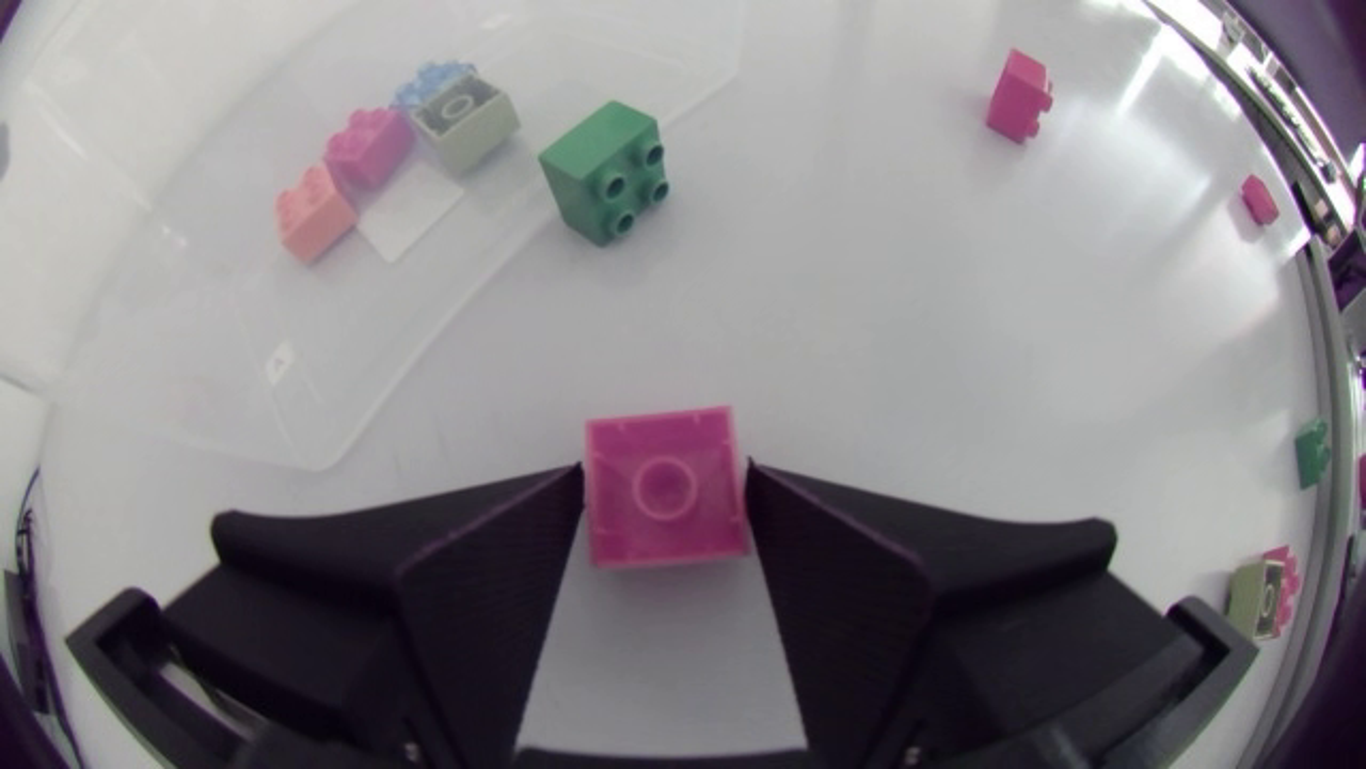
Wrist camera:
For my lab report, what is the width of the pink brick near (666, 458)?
I'd say 0.032 m.
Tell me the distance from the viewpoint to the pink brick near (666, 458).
Roughly 0.094 m from the viewpoint.
